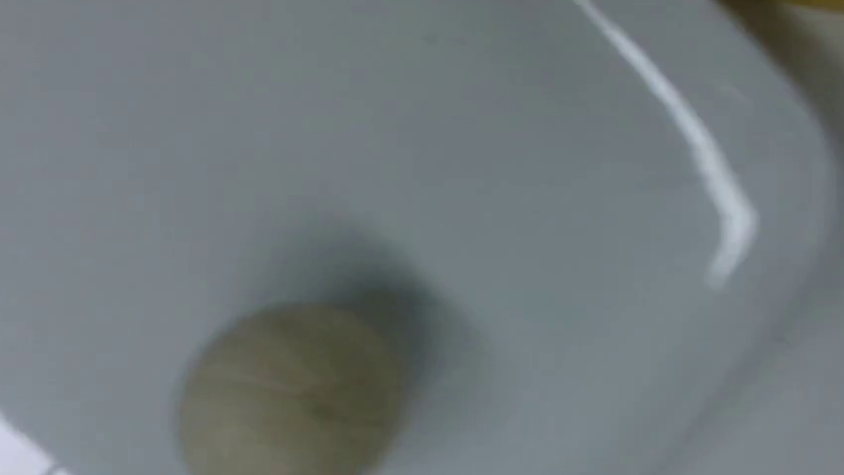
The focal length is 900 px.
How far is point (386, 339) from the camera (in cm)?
23.8
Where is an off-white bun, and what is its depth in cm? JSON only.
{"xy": [292, 388], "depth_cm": 20.8}
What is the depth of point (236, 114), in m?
0.230
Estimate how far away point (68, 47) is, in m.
0.228
